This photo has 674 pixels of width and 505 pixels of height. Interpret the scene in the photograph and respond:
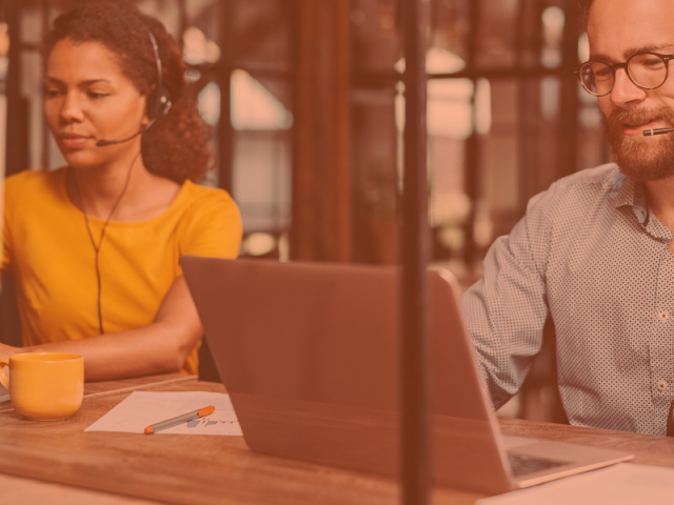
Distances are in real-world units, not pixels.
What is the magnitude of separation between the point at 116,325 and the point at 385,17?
4.57 m

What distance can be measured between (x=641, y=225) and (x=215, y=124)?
4.09 m

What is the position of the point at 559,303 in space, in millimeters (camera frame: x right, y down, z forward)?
(421, 97, 1594)

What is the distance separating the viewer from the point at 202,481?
0.89m

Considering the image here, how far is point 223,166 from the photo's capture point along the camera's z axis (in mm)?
5384

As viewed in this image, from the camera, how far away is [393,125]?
6009mm

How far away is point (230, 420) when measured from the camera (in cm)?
117

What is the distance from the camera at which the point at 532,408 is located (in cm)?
532

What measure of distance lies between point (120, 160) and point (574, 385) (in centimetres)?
117

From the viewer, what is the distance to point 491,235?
5.85 m

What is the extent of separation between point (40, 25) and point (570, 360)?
1.94 m

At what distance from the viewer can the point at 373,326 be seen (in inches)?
31.6

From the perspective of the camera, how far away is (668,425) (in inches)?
56.8

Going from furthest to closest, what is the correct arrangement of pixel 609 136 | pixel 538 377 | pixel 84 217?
pixel 538 377, pixel 84 217, pixel 609 136

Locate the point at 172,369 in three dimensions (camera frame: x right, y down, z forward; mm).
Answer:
(-333, 238, 1712)

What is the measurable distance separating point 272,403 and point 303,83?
5025mm

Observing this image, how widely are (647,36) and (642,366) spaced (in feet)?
1.87

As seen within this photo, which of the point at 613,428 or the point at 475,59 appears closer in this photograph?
the point at 613,428

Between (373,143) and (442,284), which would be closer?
(442,284)

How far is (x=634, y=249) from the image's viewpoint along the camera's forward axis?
1.54 meters

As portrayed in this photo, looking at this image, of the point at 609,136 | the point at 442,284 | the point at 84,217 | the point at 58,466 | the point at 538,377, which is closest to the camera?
the point at 442,284

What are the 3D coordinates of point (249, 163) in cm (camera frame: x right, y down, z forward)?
(-58, -59, 560)
